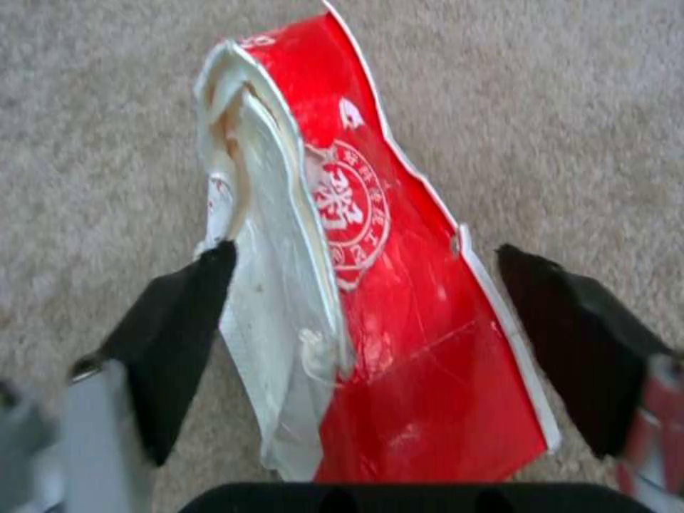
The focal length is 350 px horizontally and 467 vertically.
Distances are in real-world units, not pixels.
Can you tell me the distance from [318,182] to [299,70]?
1.53 inches

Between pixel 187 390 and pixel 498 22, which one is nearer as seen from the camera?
pixel 187 390

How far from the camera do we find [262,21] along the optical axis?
0.613 feet

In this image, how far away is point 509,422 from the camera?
4.28 inches

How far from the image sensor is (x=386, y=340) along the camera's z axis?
109 mm

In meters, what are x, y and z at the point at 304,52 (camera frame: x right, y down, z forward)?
(-0.016, -0.062, 0.138)

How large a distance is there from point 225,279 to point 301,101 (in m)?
0.056

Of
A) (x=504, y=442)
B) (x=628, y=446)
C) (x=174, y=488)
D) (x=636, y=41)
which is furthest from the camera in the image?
(x=636, y=41)

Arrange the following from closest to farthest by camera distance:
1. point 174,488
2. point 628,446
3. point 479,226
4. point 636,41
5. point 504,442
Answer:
point 628,446
point 504,442
point 174,488
point 479,226
point 636,41

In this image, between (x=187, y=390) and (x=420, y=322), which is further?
(x=420, y=322)

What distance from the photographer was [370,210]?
0.120 m

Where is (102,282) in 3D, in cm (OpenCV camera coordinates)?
(-10.5, 0.8, 15.1)

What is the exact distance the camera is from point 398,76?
179 millimetres

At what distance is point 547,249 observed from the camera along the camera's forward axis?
0.157 metres

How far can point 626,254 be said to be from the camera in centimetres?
15.6

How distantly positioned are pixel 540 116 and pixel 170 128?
18.4cm

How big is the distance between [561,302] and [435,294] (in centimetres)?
3.6

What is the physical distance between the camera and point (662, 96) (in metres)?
0.178

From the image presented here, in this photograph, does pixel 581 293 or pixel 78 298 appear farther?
pixel 78 298

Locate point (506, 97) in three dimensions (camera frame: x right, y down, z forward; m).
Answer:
(0.083, -0.061, 0.176)

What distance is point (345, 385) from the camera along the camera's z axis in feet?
0.338

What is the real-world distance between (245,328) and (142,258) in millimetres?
61
